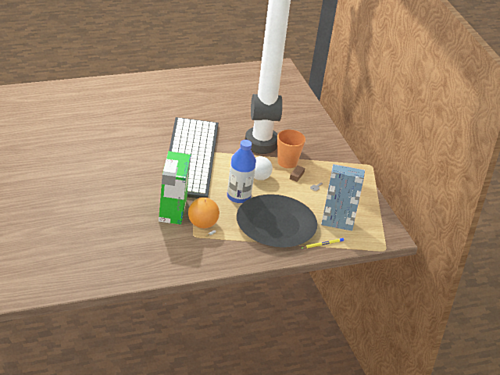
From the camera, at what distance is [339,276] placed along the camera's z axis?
13.133 ft

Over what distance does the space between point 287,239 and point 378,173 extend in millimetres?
654

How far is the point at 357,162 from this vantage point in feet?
11.080

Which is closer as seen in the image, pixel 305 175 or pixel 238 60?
pixel 305 175

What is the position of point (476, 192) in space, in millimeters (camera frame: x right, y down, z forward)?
(604, 14, 3057)

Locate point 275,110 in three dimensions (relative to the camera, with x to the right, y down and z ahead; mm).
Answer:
(73, -220, 3279)

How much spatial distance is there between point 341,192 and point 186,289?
49.6 cm

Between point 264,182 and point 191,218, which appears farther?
point 264,182

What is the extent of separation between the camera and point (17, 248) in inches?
115.07

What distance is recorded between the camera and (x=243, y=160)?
3.085 meters

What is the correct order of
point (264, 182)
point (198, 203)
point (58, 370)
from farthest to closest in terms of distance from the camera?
point (58, 370)
point (264, 182)
point (198, 203)

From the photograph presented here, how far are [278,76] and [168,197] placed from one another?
502 millimetres

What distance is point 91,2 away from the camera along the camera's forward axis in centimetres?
563.8

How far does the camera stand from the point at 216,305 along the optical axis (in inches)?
160.62

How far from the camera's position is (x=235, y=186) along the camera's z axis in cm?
313.3

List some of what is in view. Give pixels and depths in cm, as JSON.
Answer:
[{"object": "cup", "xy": [289, 148], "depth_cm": 325.7}, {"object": "keyboard", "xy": [201, 150], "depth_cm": 330.8}]

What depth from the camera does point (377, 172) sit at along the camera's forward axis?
3.611 metres

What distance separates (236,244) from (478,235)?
5.881ft
